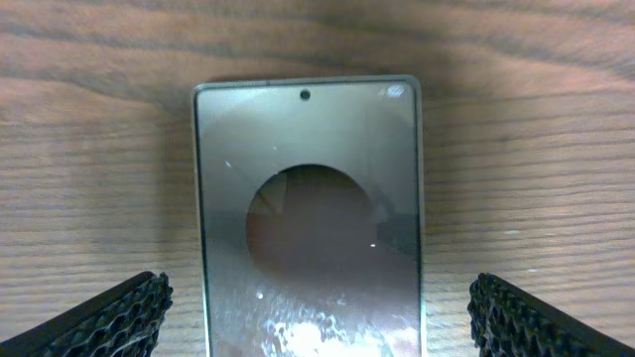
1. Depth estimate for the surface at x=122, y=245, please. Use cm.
Roughly 12.0 cm.
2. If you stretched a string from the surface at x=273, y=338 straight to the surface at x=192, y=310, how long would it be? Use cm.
Roughly 3.4 cm.
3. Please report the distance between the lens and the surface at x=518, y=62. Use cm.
Roughly 12.2 cm.
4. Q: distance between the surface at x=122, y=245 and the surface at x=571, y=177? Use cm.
Roughly 17.4 cm.
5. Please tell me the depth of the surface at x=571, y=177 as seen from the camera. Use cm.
Roughly 12.4 cm.
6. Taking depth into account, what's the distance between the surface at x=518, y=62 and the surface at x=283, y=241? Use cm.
Roughly 11.0 cm.
